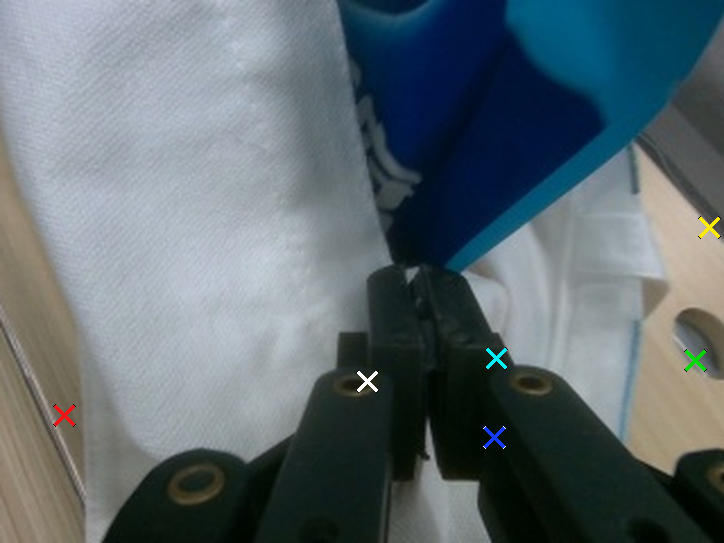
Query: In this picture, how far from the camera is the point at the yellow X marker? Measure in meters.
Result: 0.362
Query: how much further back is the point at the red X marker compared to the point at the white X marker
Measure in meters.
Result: 0.149
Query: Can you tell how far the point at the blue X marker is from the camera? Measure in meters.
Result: 0.070
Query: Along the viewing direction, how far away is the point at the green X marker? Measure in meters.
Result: 0.307
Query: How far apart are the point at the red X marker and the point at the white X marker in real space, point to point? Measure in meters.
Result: 0.207
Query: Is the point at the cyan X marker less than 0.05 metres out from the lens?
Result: No
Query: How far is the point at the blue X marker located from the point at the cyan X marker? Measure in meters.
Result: 0.013
